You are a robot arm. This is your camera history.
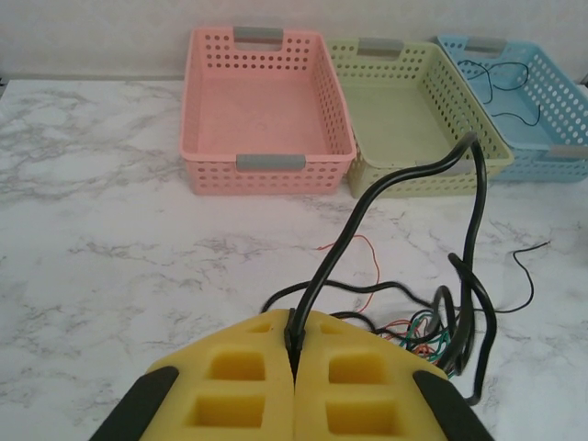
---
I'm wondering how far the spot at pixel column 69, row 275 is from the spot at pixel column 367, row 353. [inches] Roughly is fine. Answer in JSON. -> {"value_in": 16}
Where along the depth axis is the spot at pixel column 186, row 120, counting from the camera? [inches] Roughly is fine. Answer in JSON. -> {"value_in": 17}
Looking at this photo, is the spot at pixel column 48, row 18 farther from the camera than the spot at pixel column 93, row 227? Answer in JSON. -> {"value": true}
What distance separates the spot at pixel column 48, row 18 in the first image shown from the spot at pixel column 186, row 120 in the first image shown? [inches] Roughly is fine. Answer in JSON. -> {"value_in": 12}
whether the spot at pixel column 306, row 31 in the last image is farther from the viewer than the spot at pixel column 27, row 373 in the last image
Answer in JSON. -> {"value": true}
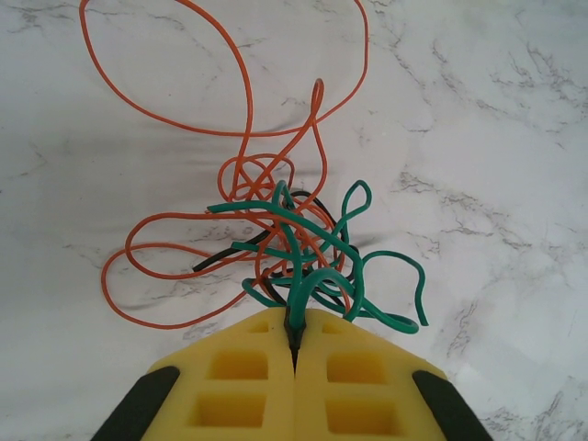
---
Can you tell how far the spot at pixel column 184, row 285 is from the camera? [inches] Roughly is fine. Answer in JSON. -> {"value_in": 7}
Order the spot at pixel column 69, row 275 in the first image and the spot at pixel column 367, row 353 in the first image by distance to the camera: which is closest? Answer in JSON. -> {"value": "spot at pixel column 367, row 353 in the first image"}
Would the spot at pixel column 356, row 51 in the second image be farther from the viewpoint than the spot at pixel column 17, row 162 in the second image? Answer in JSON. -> {"value": true}
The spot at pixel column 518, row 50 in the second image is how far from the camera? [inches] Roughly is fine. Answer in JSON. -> {"value_in": 11}
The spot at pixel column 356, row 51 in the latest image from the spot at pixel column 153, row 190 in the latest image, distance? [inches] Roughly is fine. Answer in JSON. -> {"value_in": 6}
